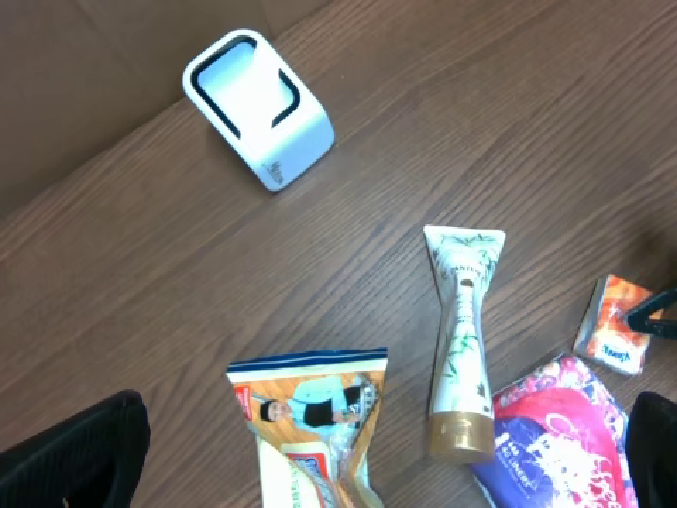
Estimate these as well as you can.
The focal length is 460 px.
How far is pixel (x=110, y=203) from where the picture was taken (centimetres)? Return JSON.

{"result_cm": 50.6}

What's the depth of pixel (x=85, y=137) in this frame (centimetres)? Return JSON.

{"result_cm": 50.7}

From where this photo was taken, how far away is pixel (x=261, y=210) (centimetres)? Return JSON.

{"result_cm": 47.8}

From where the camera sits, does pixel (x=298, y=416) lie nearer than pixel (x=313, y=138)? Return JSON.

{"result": true}

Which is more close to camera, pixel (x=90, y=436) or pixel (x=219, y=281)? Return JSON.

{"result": "pixel (x=90, y=436)"}

